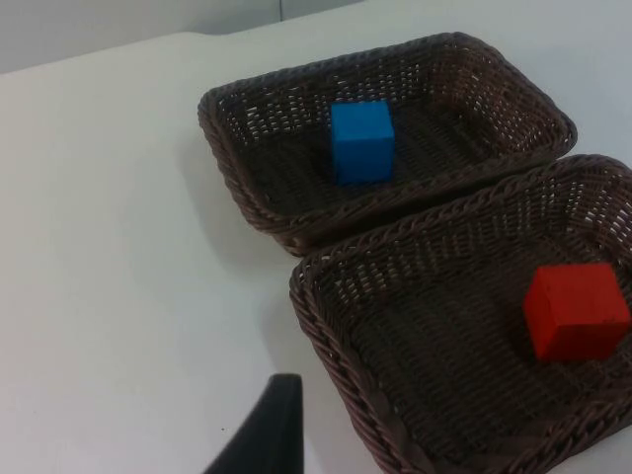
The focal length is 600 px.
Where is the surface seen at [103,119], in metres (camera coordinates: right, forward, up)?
(-0.223, 0.627, 0.132)

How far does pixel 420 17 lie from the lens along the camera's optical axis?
29.87 inches

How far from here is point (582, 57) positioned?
696mm

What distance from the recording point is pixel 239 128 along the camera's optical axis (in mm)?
560

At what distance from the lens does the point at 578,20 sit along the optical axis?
751 mm

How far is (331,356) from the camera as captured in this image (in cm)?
37.8

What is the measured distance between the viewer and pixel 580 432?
106 mm

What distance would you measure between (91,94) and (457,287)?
0.44 metres

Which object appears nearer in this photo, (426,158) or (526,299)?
(526,299)

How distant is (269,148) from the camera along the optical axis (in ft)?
1.89

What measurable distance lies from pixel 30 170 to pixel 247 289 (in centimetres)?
25.8

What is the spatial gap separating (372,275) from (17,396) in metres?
0.27

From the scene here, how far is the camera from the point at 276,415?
101 mm

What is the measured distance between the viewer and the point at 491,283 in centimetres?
47.7

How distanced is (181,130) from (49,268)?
0.20 m

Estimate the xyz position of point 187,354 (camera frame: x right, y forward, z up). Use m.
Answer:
(-0.098, 0.447, -0.078)

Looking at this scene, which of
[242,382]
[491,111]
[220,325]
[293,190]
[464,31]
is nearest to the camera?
[242,382]

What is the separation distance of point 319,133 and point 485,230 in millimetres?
198

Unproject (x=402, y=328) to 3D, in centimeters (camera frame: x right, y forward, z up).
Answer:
(6.2, 45.0, -6.0)

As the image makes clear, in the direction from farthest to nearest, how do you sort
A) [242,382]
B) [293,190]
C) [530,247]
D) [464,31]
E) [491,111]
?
[464,31] > [491,111] > [293,190] > [530,247] > [242,382]

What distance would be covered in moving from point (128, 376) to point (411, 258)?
22.4cm

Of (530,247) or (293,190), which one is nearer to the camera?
(530,247)
